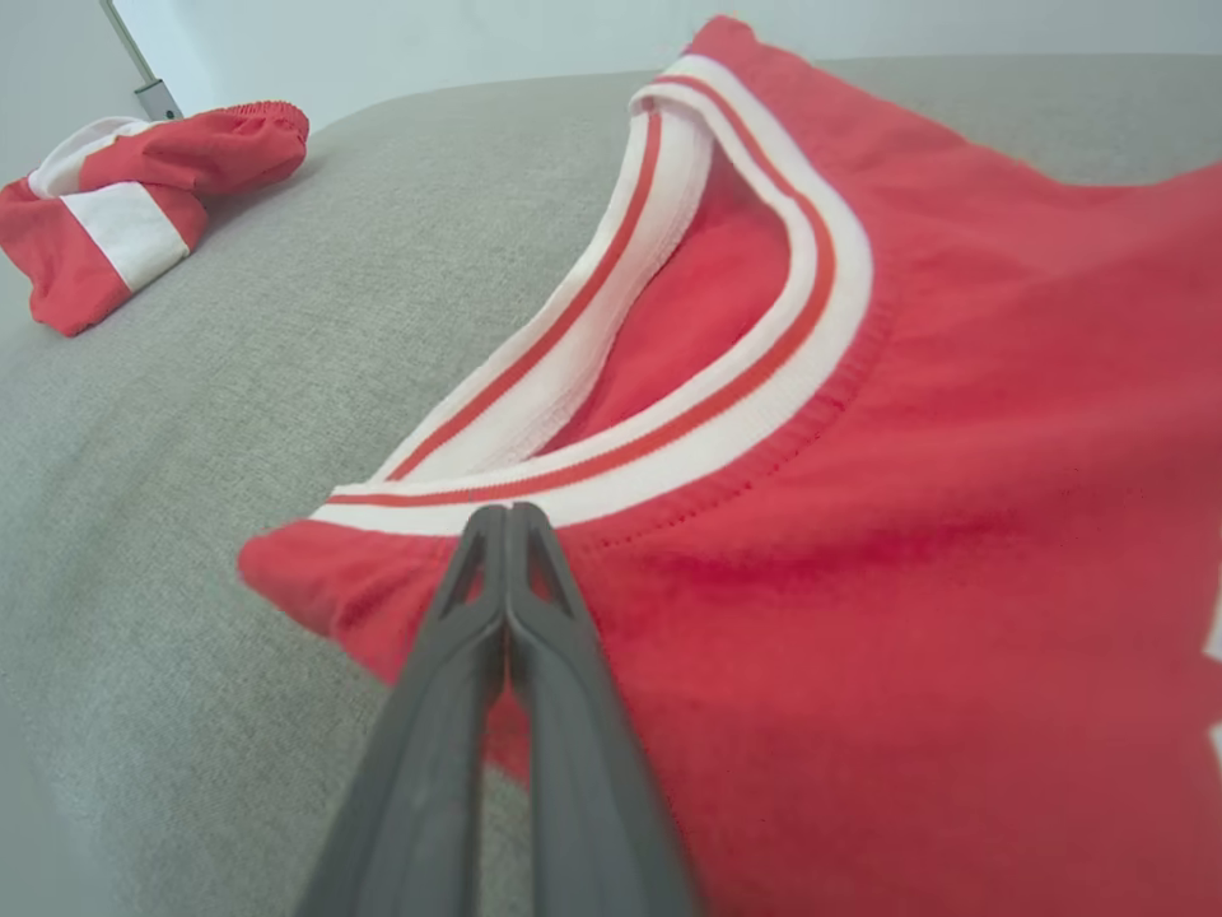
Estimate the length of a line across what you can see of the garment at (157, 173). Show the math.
Real size ≈ 17.0 cm
Endpoints: (25, 273), (251, 103)
Size in pixels = √((251 − 25)² + (273 − 103)²) = 283 px
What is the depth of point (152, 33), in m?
0.873
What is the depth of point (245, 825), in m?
0.133
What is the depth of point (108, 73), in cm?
84.8
